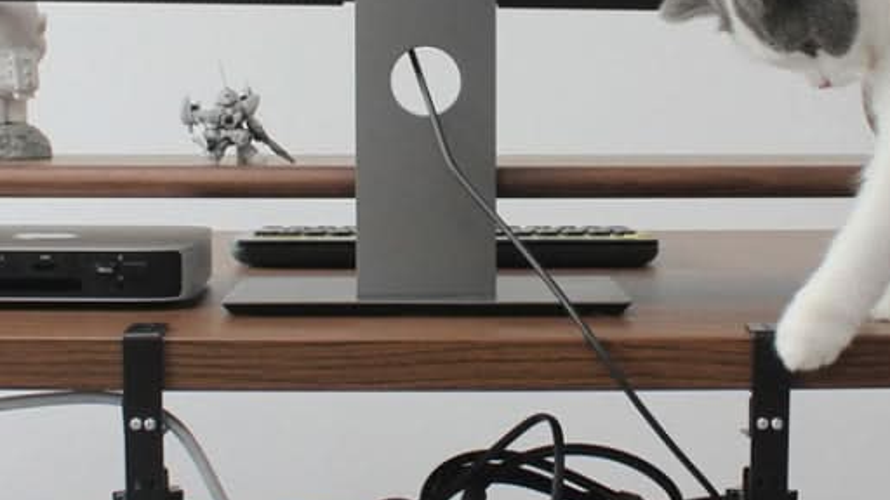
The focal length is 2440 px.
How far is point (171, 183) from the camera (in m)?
1.465
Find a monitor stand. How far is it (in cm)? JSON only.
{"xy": [425, 7], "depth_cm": 136.1}
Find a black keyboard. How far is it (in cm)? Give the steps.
Location: (534, 240)
Opposite edges: (232, 250), (659, 247)
Size in the image = sqrt((659 - 232)^2 + (250 - 247)^2) = 427 px
Actual size: about 27.7 cm
Depth = focal length * actual size / size in the image = 2440 * 27.7 / 427 = 158.3 cm
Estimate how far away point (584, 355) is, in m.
1.262
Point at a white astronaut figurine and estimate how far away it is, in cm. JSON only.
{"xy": [0, 80], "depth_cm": 169.8}
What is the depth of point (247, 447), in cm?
227.8
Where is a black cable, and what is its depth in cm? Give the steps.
Location: (553, 289)
Opposite edges: (407, 52), (717, 497)
Size in the image = sqrt((717 - 407)^2 + (497 - 52)^2) = 542 px
Actual size: about 28.0 cm
Depth = focal length * actual size / size in the image = 2440 * 28.0 / 542 = 126.1 cm
